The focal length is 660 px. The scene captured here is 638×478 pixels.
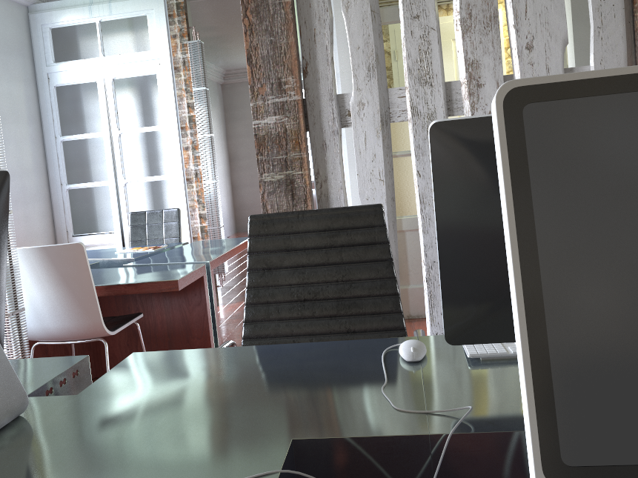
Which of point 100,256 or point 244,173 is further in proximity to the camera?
point 244,173

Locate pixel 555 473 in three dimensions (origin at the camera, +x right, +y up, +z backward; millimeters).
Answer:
(184, -183, -529)

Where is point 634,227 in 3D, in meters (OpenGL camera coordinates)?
(0.25, 0.01, -0.53)

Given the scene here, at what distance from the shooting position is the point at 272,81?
2239mm

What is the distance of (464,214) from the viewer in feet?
3.77

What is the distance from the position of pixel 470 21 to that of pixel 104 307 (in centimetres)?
270

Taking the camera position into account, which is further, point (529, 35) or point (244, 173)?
point (244, 173)

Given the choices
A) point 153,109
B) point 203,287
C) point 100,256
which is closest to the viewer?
point 203,287

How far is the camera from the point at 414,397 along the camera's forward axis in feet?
3.89

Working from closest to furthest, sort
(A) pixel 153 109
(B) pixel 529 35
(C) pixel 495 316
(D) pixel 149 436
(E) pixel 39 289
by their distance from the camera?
(D) pixel 149 436, (C) pixel 495 316, (B) pixel 529 35, (E) pixel 39 289, (A) pixel 153 109

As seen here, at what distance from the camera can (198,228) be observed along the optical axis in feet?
18.6

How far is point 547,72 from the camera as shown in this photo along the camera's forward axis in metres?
2.18

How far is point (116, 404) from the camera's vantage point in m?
1.29

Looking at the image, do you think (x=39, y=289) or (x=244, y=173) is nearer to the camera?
(x=39, y=289)

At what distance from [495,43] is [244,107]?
10239mm

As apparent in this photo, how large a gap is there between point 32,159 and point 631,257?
575 centimetres

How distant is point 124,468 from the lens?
1.00 metres

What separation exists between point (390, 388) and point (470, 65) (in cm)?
134

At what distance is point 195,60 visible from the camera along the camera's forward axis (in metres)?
5.45

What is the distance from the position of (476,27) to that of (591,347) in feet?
6.09

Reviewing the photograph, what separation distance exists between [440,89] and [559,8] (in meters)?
0.46

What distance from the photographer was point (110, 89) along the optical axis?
561 centimetres

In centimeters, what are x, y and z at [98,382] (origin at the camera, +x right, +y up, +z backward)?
(-48, -31, -144)
